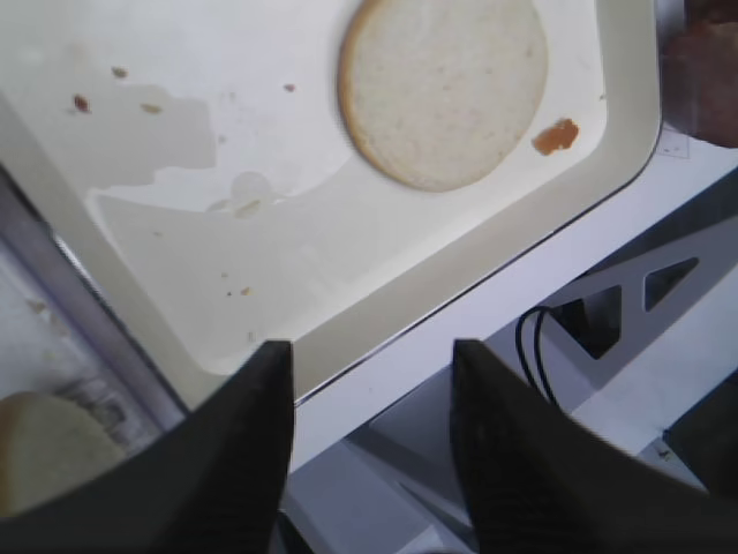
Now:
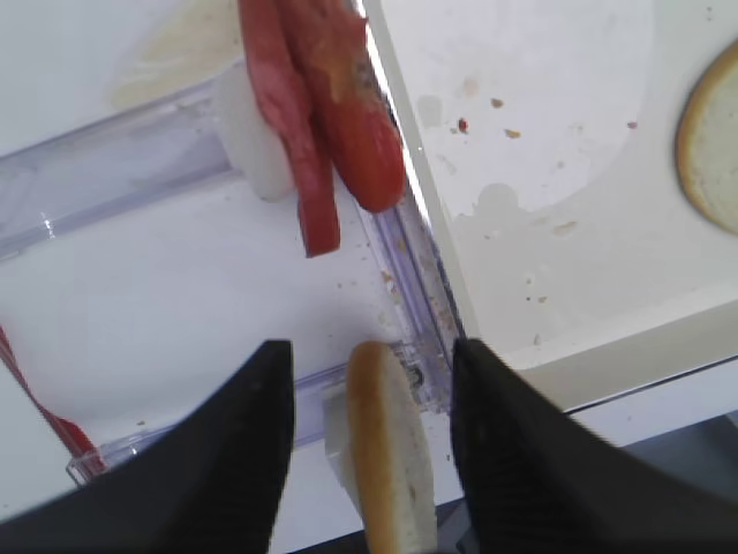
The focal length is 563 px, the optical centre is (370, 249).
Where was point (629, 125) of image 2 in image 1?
[286, 87]
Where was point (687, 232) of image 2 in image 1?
[375, 193]
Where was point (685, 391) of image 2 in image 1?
[414, 348]
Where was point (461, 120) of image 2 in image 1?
[78, 97]
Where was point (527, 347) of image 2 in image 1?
[244, 347]
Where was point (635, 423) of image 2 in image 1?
[376, 391]
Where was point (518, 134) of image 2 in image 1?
[159, 108]
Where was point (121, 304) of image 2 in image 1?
out of view
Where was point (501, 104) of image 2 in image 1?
[125, 73]
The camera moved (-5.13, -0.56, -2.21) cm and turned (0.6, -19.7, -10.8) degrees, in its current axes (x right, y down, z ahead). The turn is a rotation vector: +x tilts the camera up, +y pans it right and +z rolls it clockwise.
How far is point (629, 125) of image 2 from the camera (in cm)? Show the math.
In image 1: (286, 87)
Lens distortion: small
Without the rotation = (286, 87) rotated by (-0.6, 19.7, 10.8) degrees = (513, 96)
Parallax in x = 513 − 629 = -116 px
Pixels from centre = 513 − 370 = 143 px
Depth = (focal length × move right − pixels from centre × move ahead) / parallax = (563 × (-5.13) − 143 × (-2.21)) / (-116) = (-2888.19 − (-316.03)) / (-116) = -2572.16 / (-116) = 22.2 cm
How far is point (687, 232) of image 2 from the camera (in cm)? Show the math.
In image 1: (375, 193)
Lens distortion: small
Without the rotation = (375, 193) rotated by (-0.6, 19.7, 10.8) degrees = (587, 217)
Parallax in x = 587 − 687 = -100 px
Pixels from centre = 587 − 370 = 217 px
Depth = (focal length × move right − pixels from centre × move ahead) / parallax = (563 × (-5.13) − 217 × (-2.21)) / (-100) = (-2888.19 − (-479.57)) / (-100) = -2408.62 / (-100) = 24.1 cm
